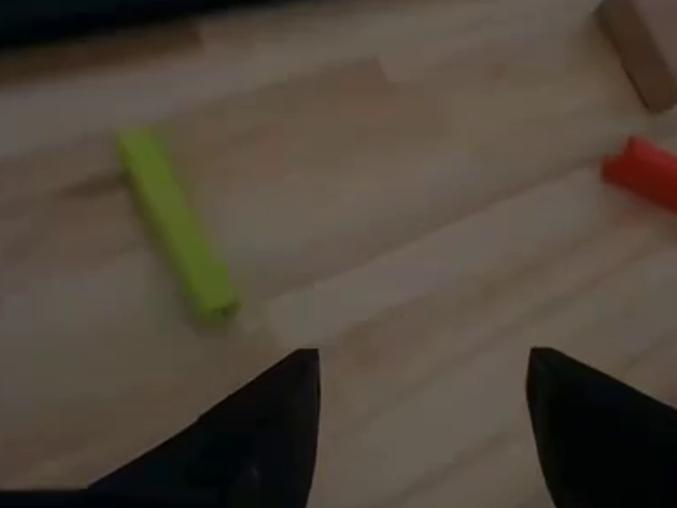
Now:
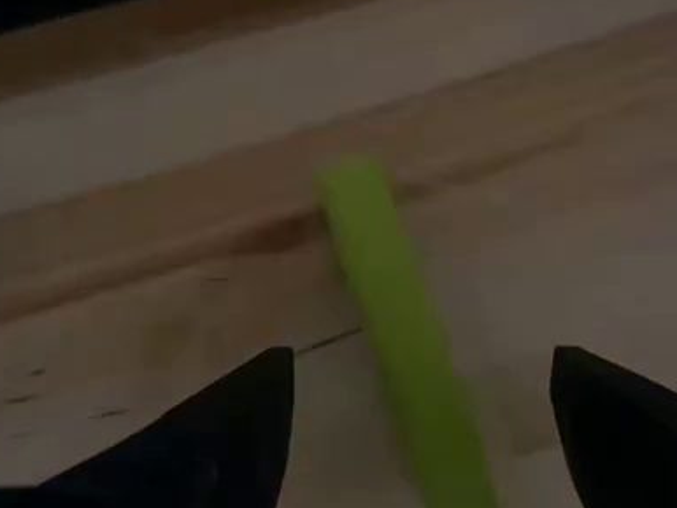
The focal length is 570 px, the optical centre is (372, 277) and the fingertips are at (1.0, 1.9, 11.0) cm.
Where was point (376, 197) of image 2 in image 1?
[156, 158]
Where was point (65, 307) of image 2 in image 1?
out of view
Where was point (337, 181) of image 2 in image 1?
[130, 149]
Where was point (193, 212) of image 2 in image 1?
[37, 175]
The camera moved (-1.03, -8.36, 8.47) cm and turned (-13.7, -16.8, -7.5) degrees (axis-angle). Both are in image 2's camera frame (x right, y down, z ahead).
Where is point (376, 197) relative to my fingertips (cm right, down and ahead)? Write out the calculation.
In image 1: (156, 158)
Lens distortion: small
Without the rotation = (156, 158) rotated by (13.7, 16.8, 7.5) degrees = (349, 0)
Shift in y = 0 - 197 = -197 px
Pixels from centre = 0 - 277 = -277 px
Depth = (focal length * move down - pixels from centre * move ahead) / shift = (570 * (-8.36) - (-277) * 8.47) / (-197) = (-4765.2 - (-2346.19)) / (-197) = -2419.01 / (-197) = 12.3 cm
Right of the camera = (x - centre x) * depth / focal length = (376 - 372) * 12.3 / 570 = 0.1 cm
Down from the camera = (y - centre y) * depth / focal length = (197 - 277) * 12.3 / 570 = -1.7 cm
Offset = (right, down, depth) - fingertips = (0.1, -1.7, 12.3) - (1.0, 1.9, 11.0) = (-0.9, -3.6, 1.3) cm
Would the fingertips close on that exact spot? no
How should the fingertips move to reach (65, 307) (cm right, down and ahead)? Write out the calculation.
In image 1: out of view, so can't triangulate
Estimated depth ≈ 12.5 cm
Right of the camera = (x - centre x) * depth / focal length = (65 - 372) * 12.5 / 570 = -6.7 cm
Down from the camera = (y - centre y) * depth / focal length = (307 - 277) * 12.5 / 570 = 0.7 cm
Offset = (right, down, depth) - fingertips = (-6.7, 0.7, 12.5) - (1.0, 1.9, 11.0) = (-7.7, -1.2, 1.5) cm
Would the fingertips close on that exact spot? no
